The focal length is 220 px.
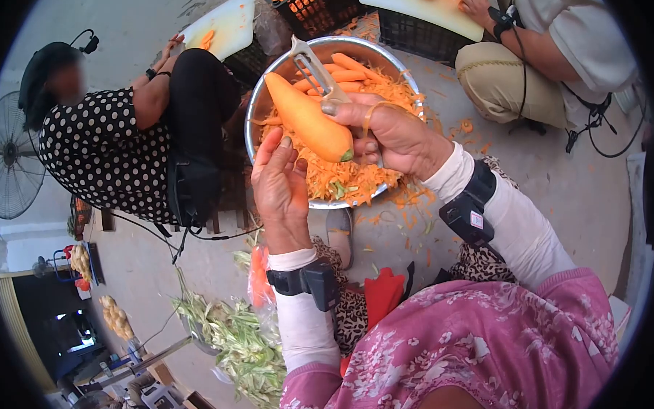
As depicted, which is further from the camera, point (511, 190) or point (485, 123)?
point (485, 123)

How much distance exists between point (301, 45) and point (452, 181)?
0.205 m

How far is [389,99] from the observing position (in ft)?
1.897

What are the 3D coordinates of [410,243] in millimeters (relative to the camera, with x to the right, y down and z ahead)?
(277, 131, 704)

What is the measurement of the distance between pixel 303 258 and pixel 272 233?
0.051m

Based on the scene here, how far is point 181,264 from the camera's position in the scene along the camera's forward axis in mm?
1009

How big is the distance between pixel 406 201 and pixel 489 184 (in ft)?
1.673

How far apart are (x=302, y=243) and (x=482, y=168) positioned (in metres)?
0.230

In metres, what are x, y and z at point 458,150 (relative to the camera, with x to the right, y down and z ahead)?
(0.135, -0.054, 0.196)

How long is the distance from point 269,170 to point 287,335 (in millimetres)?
232

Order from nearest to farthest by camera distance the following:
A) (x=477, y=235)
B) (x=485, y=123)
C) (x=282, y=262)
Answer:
(x=477, y=235) → (x=282, y=262) → (x=485, y=123)

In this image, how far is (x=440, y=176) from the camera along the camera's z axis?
21.0 centimetres

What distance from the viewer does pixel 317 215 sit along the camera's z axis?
0.794m

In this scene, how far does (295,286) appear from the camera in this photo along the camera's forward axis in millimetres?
273

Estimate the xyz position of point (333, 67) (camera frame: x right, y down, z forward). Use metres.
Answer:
(0.026, -0.469, 0.668)

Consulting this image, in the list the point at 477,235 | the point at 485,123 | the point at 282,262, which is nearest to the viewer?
the point at 477,235

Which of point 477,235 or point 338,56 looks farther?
point 338,56

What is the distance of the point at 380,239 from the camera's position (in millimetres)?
732

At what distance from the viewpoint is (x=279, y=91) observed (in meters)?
0.227

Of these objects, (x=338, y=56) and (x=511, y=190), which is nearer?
(x=511, y=190)

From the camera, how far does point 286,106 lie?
8.57 inches

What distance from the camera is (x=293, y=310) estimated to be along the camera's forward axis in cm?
27.8

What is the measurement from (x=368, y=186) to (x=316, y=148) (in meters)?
0.394
